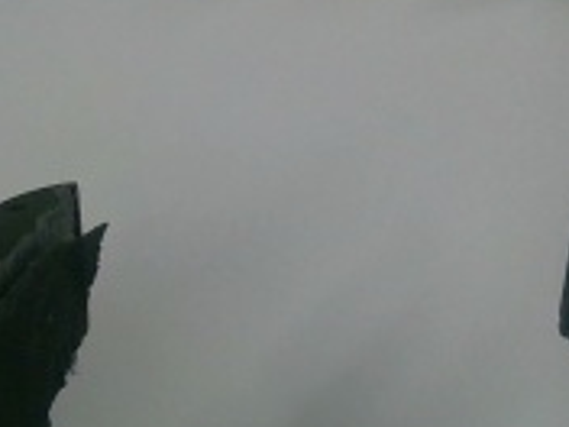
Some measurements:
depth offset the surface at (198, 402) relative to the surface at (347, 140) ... -2.3 inches
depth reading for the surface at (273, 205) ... 8.3 inches
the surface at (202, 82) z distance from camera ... 9.3 inches
